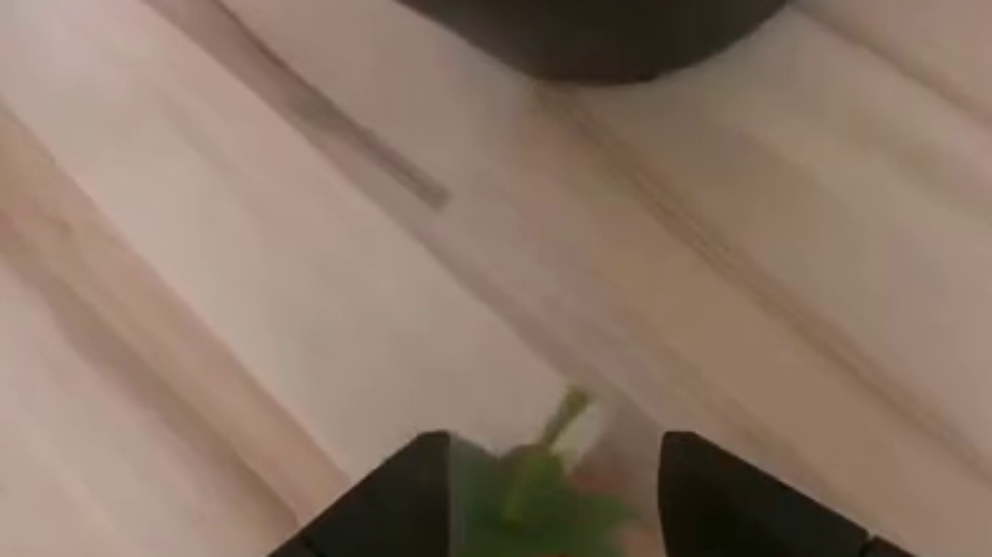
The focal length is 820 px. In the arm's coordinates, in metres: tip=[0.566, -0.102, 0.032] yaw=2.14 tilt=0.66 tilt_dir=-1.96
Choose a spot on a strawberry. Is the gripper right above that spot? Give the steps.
Strawberry: at (538, 555)
Where the gripper would land: (628, 463)
Offset right in the picture ≈ -0.015 m
Offset up in the picture ≈ -0.016 m
Picture right, in the arm's axes = (cos(yaw), sin(yaw)) = (cos(2.14), sin(2.14)) = (-0.539, 0.842)
Picture up, in the arm's axes = (-sin(yaw), cos(yaw)) = (-0.842, -0.539)
Move = offset right × picture right + offset up × picture up = -0.015 × (-0.539, 0.842) + (-0.016) × (-0.842, -0.539) = (0.022, -0.004) m
Target = tip + move = (0.566, -0.102) + (0.022, -0.004) = (0.588, -0.106) m
Distance to move = √(0.022² + (-0.004)²) = 0.022 m
Lined up (within 0.02 m)? 0.022 ≥ 0.02, so no
